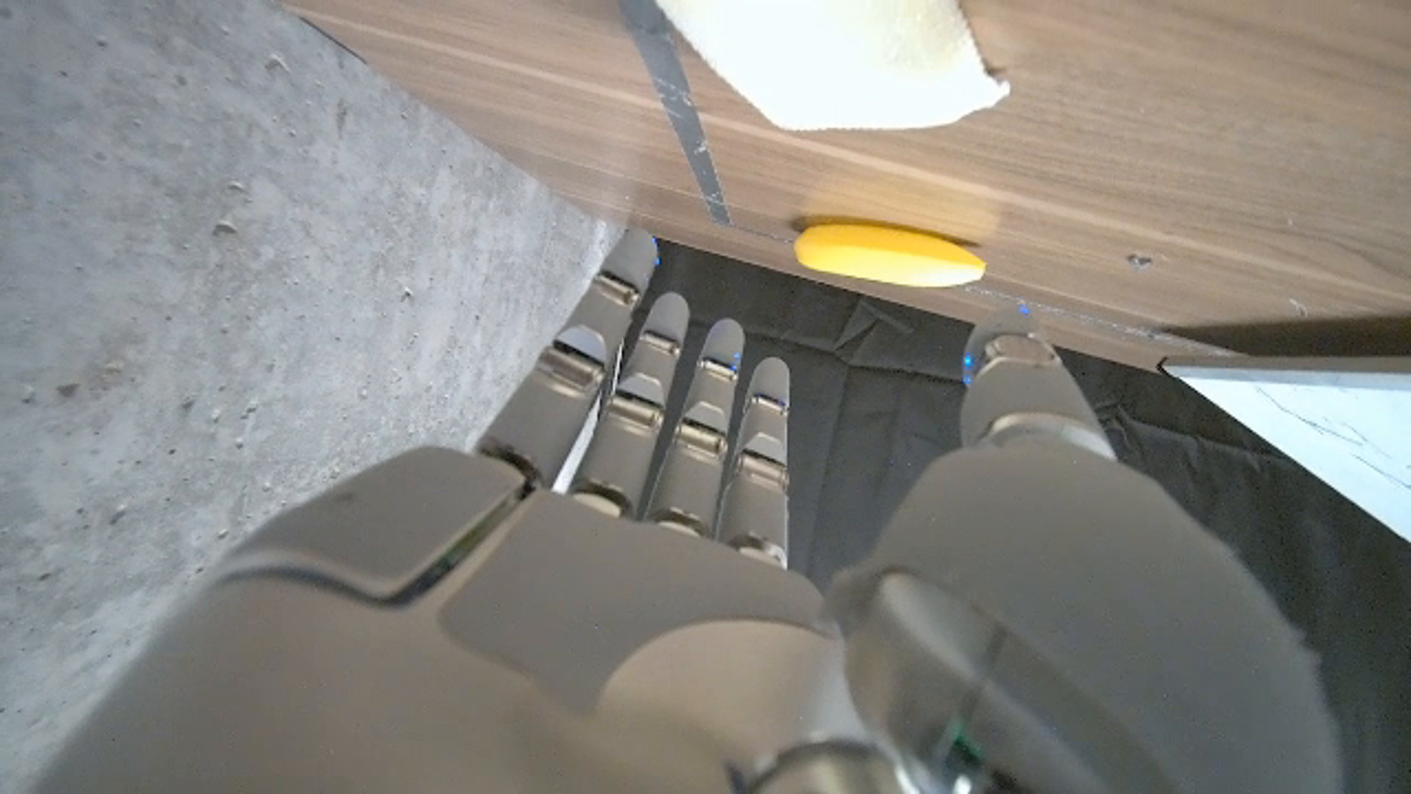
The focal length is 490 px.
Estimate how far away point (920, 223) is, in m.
0.325
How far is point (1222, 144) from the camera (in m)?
0.158
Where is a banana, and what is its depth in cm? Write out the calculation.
Location: (887, 252)
Edges: (797, 240), (984, 270)
Size in pixels = sqrt((984 - 797)**2 + (270 - 240)**2) = 189 px
True size ~ 13.8 cm
Distance = focal length * true size / size in pixels = 490 * 13.8 / 189 = 35.8 cm
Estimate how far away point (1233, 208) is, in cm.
19.5
